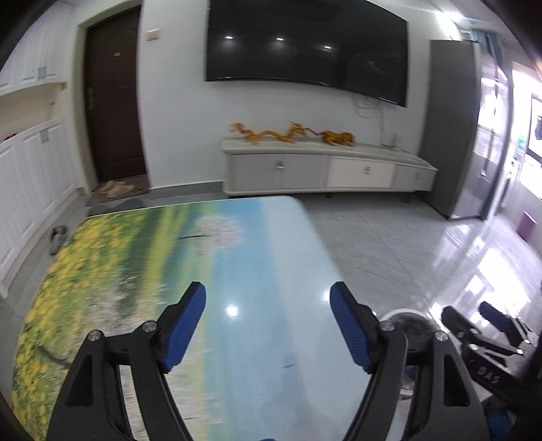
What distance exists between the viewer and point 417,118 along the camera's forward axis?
1.391 meters

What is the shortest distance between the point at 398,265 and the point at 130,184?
2270 millimetres

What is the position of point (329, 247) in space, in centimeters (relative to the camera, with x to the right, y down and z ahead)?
(32.6, 9.7, 107.4)

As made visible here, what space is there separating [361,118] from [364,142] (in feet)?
0.688

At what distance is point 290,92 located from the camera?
118.0 centimetres

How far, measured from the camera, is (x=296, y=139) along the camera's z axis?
51.30 inches

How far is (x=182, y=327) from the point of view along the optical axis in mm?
77

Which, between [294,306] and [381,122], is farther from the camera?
[381,122]

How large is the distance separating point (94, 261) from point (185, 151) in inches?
47.88

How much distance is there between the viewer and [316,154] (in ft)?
3.918

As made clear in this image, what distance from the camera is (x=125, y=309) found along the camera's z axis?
0.748 feet

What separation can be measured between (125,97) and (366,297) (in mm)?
2512

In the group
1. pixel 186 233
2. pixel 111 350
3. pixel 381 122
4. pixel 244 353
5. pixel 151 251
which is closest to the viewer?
pixel 111 350

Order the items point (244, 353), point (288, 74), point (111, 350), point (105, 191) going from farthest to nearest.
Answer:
point (105, 191) > point (288, 74) > point (244, 353) > point (111, 350)

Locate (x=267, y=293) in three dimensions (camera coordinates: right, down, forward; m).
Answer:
(-0.001, 0.088, 0.274)

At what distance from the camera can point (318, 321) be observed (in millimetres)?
239

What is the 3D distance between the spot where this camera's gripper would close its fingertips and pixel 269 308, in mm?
141

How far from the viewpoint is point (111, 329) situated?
7.78 inches

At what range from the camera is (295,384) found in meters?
0.173

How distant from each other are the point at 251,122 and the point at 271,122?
0.137m

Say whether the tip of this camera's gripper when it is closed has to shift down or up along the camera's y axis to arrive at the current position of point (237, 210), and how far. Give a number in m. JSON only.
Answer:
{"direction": "up", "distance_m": 0.075}

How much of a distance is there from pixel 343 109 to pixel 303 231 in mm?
1371

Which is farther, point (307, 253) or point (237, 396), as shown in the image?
point (307, 253)

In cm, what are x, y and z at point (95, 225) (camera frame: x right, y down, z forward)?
(-42.9, -0.8, 38.3)

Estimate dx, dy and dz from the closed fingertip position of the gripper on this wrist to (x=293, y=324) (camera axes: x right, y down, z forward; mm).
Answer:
(31, 83, 106)

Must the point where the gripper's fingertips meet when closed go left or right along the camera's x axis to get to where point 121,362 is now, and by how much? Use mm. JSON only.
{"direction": "left", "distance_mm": 60}
